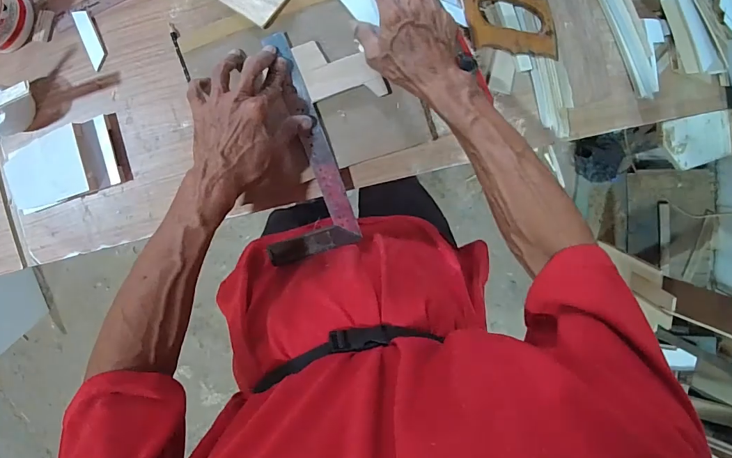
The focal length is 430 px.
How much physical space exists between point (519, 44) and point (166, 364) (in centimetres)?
50.6

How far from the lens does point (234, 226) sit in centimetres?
120.8

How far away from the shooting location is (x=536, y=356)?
278 mm

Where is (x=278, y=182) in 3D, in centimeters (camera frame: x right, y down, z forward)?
(-9.8, -5.2, 47.3)

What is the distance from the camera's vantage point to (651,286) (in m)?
1.174

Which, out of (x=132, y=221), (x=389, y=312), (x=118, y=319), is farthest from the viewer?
(x=132, y=221)

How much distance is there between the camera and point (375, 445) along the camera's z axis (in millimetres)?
220

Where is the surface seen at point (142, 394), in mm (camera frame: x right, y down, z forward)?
(-168, 131, 281)

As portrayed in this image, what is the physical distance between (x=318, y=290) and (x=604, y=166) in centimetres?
131.1

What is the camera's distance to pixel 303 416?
0.265m

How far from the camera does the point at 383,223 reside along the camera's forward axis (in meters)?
0.576

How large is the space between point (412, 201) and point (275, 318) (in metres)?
0.393

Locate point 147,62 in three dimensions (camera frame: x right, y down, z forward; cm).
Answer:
(-24.9, -19.7, 42.7)

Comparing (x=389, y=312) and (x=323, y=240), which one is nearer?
(x=389, y=312)

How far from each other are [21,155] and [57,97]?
86 millimetres

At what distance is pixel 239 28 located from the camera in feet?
1.417

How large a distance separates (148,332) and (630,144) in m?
1.623

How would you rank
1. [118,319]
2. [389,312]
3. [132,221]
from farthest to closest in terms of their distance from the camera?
[132,221] → [389,312] → [118,319]

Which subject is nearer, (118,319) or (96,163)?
(118,319)

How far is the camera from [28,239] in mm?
444

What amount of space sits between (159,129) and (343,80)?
0.724ft

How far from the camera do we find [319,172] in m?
0.474

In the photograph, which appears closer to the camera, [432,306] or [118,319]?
[118,319]
